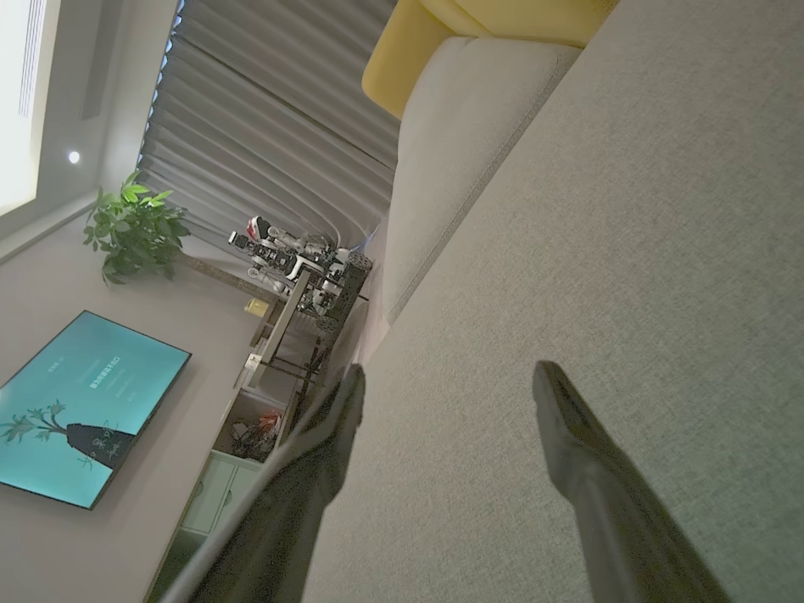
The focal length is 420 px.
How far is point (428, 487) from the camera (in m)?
0.281
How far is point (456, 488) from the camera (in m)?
0.255
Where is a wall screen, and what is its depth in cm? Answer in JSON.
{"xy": [64, 407], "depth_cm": 220.7}
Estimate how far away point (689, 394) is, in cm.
15.8
